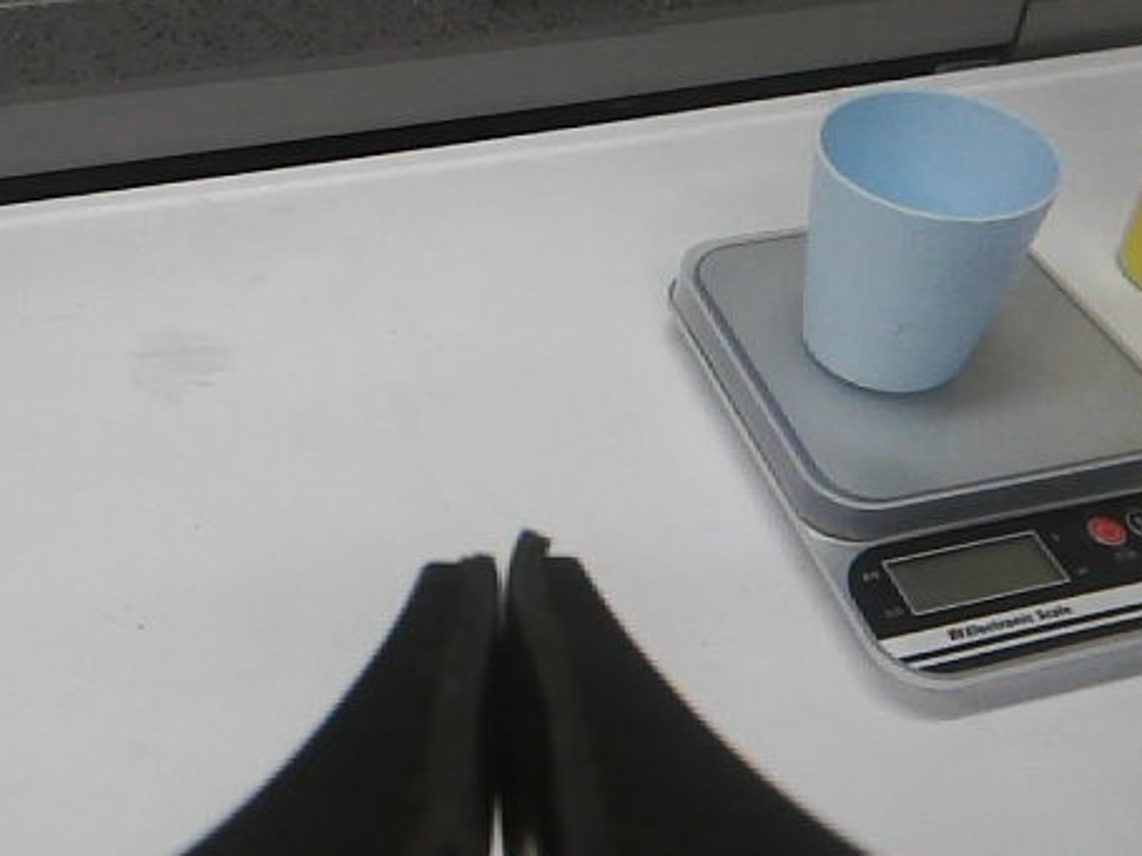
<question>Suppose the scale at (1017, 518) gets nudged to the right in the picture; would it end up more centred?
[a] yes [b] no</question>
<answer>[b]</answer>
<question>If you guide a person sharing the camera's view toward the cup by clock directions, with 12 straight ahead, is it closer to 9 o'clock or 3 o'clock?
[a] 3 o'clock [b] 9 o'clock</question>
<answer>[a]</answer>
